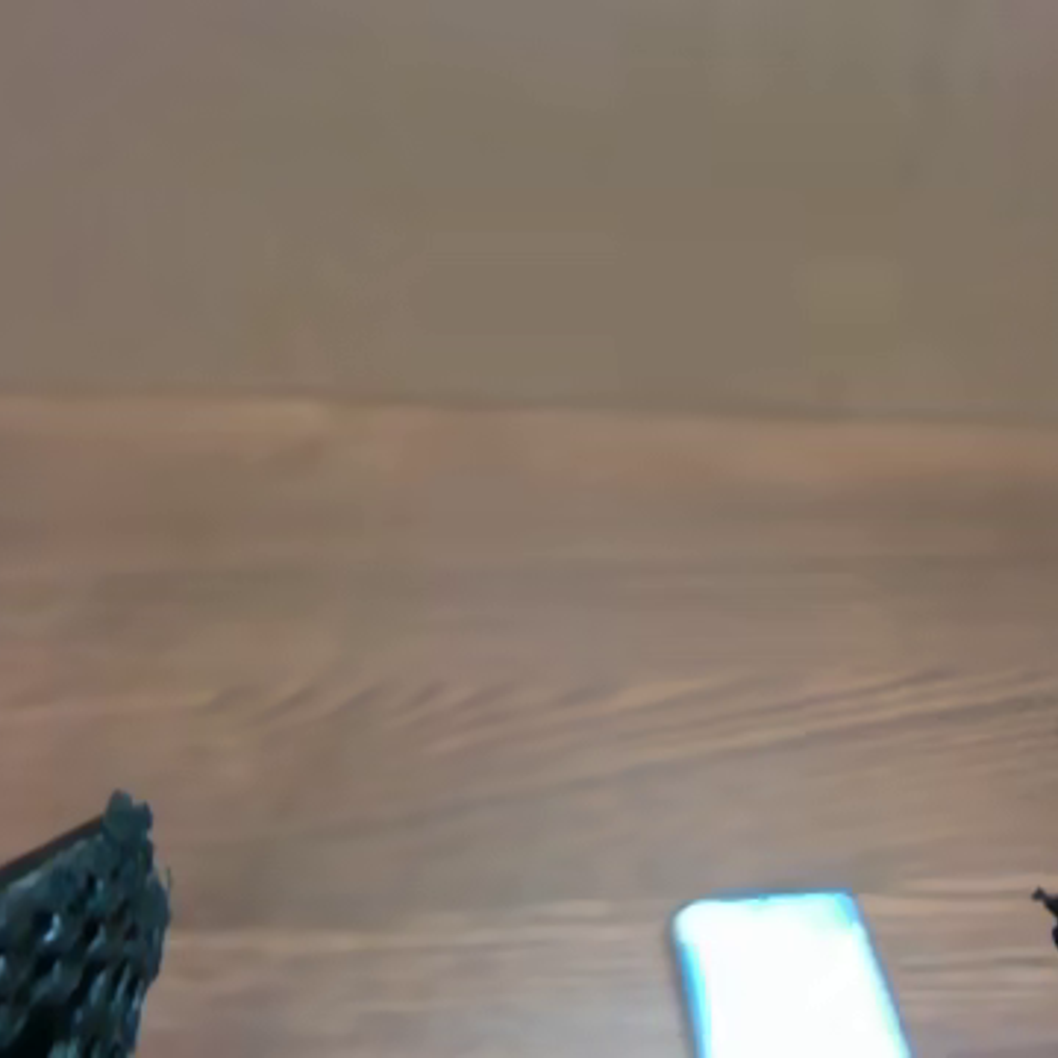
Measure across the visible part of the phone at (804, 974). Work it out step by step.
Physical size ≈ 8.2 cm
Endpoints: (683, 974), (883, 974)
Apparent size = 883 - 683 = 200 px
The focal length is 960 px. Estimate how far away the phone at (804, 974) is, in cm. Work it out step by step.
Distance from the camera = focal length * physical size / apparent size = 960 * 8.2 / 200 = 39.4 cm
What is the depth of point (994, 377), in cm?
72.6
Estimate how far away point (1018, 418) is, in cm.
75.1
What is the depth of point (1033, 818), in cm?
46.0
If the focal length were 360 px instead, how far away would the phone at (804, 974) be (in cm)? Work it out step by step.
Distance from the camera = focal length * physical size / apparent size = 360 * 8.2 / 200 = 14.8 cm
